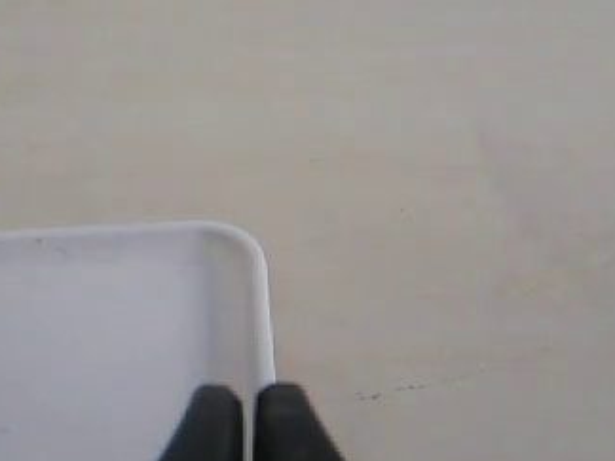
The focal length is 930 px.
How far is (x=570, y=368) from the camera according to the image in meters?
0.383

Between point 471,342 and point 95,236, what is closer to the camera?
point 471,342

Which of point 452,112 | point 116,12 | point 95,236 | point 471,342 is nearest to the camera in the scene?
point 471,342

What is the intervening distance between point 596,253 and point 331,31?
269 millimetres

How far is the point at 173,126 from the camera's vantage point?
53.8 centimetres

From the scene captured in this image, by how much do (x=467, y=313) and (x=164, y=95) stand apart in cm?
25.3

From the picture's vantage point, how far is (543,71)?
0.585m

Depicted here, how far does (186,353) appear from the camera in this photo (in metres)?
0.388

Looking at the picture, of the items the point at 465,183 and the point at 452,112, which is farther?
the point at 452,112

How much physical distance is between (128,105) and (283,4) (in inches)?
6.73

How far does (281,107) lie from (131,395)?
0.236m

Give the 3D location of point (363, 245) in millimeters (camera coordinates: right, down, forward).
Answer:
(27, 7, 448)

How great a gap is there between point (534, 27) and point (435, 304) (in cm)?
29.4

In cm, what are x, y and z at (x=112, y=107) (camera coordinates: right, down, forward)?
(-11.7, -7.4, 55.7)

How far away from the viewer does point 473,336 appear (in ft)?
1.307

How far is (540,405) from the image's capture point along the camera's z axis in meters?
0.368

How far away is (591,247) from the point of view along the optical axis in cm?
44.5

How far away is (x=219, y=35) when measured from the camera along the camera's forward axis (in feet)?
2.084

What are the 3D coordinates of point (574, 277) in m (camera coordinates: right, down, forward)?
(0.119, 0.021, 0.428)

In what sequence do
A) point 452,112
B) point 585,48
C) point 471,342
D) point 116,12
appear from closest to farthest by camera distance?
1. point 471,342
2. point 452,112
3. point 585,48
4. point 116,12

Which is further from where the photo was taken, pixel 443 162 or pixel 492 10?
pixel 492 10

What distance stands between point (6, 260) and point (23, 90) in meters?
0.176

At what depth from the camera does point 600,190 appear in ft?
1.577
